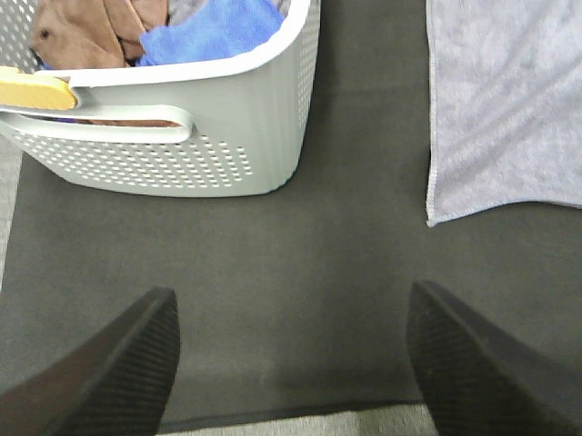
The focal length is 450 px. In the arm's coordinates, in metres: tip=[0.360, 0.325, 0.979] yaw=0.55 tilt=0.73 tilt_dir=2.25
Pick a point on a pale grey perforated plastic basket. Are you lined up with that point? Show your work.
Pale grey perforated plastic basket: at (239, 108)
Spot straight below the gripper: (317, 351)
Offset right in the picture ≈ -0.039 m
Offset up in the picture ≈ 0.127 m
Picture right, in the arm's axes = (cos(yaw), sin(yaw)) = (cos(0.55), sin(0.55)) = (0.853, 0.523)
Picture up, in the arm's axes = (-sin(yaw), cos(yaw)) = (-0.523, 0.853)
Move = offset right × picture right + offset up × picture up = -0.039 × (0.853, 0.523) + 0.127 × (-0.523, 0.853) = (-0.100, 0.088) m
Target = tip + move = (0.360, 0.325) + (-0.100, 0.088) = (0.260, 0.413) m
Length of the move = √((-0.100)² + 0.088²) = 0.133 m
Lined up (within 0.02 m)? 0.133 ≥ 0.02, so no
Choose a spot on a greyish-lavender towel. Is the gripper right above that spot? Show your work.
Greyish-lavender towel: at (506, 58)
Spot straight below the gripper: (317, 351)
Offset right in the picture ≈ 0.185 m
Offset up in the picture ≈ 0.269 m
Picture right, in the arm's axes = (cos(yaw), sin(yaw)) = (cos(0.55), sin(0.55)) = (0.853, 0.523)
Picture up, in the arm's axes = (-sin(yaw), cos(yaw)) = (-0.523, 0.853)
Move = offset right × picture right + offset up × picture up = 0.185 × (0.853, 0.523) + 0.269 × (-0.523, 0.853) = (0.017, 0.326) m
Target = tip + move = (0.360, 0.325) + (0.017, 0.326) = (0.377, 0.651) m
Length of the move = √(0.017² + 0.326²) = 0.326 m
Lined up (within 0.02 m)? 0.326 ≥ 0.02, so no
